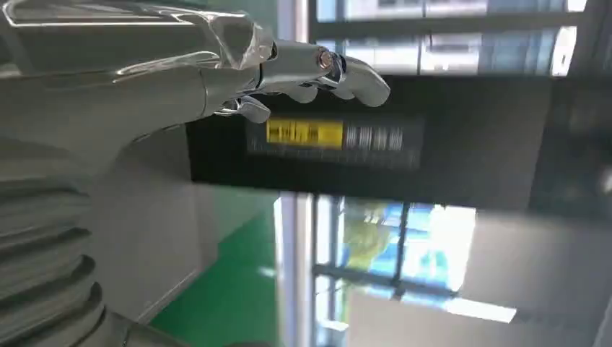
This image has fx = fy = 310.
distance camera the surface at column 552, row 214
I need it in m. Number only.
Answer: 0.305
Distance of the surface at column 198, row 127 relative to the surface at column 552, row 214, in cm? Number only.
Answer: 41.5
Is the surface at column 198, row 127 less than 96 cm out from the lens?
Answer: yes
